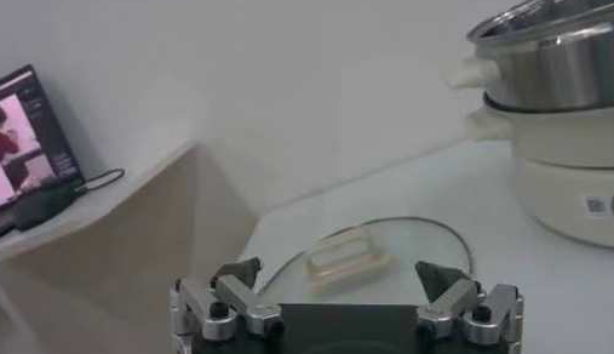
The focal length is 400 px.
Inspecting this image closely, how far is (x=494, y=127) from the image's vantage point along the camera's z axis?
39.9 cm

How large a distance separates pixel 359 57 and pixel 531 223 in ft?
1.404

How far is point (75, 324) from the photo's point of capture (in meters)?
1.074

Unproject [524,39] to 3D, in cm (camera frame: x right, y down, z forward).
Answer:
(18.0, -11.3, 31.7)

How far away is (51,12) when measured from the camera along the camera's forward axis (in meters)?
0.799

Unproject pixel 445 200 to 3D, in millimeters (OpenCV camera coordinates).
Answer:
(206, 35, 588)

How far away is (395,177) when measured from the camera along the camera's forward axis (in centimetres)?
73.5

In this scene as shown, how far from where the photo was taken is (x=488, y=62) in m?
0.372

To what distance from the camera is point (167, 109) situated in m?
0.834

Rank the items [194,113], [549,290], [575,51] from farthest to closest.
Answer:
[194,113]
[549,290]
[575,51]

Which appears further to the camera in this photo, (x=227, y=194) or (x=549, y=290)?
(x=227, y=194)

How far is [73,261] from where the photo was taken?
100.4 centimetres

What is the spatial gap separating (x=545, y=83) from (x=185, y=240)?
812 millimetres

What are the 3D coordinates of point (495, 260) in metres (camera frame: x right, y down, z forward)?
(0.208, 0.091, 0.431)

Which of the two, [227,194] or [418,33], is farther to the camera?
[227,194]

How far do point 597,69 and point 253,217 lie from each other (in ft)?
2.343

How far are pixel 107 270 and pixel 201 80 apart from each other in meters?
0.544

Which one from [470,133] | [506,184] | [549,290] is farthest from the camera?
[506,184]

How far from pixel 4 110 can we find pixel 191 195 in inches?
16.72

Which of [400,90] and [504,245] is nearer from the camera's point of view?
[504,245]

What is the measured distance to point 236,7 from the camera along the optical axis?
73.9 centimetres

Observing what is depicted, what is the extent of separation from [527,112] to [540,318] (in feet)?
0.601

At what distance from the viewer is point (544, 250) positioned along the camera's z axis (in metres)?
0.409
